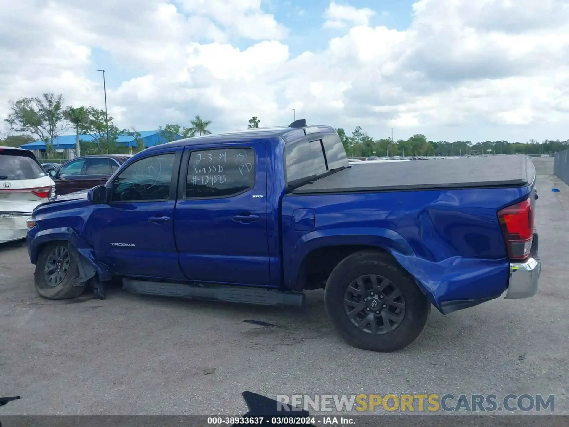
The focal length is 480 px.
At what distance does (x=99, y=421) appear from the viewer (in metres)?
3.25

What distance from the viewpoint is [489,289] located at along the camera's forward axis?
3.67 metres

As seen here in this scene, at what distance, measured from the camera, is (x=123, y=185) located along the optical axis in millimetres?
5402

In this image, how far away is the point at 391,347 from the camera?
4.07 metres

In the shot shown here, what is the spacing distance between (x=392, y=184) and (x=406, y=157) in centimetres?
2900

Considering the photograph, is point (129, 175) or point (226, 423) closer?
point (226, 423)

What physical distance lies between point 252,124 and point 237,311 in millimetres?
47804

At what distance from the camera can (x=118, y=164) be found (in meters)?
12.0

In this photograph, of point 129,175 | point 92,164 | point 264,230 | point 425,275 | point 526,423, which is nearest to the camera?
point 526,423

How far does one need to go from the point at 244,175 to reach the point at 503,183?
7.53 ft

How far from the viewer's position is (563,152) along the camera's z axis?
25.3 m

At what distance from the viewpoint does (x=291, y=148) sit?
4766 mm

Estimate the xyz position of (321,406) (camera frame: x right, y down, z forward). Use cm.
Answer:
(26, 134, 337)

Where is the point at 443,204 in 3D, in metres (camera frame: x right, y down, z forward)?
(1.21, -0.07, 3.69)

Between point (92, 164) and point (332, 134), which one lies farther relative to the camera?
point (92, 164)

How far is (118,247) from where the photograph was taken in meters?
5.38

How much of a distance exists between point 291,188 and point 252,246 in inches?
25.9

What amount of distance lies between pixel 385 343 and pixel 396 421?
0.97m

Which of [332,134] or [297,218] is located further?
[332,134]

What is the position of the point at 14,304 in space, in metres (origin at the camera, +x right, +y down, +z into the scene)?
(-3.23, 1.08, 5.78)

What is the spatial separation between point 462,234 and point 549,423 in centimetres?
136

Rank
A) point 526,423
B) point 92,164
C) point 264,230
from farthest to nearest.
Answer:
point 92,164, point 264,230, point 526,423

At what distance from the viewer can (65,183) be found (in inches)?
491
